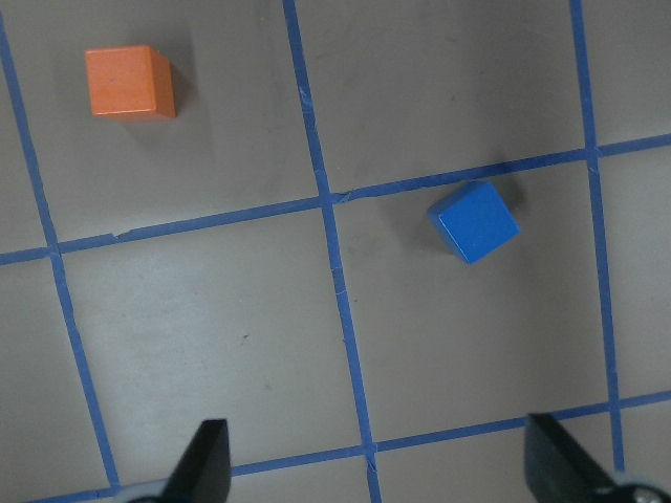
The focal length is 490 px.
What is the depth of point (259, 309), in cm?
44.3
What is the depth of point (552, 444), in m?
0.126
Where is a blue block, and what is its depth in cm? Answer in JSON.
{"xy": [474, 220], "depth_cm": 38.3}
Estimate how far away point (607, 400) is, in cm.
46.1
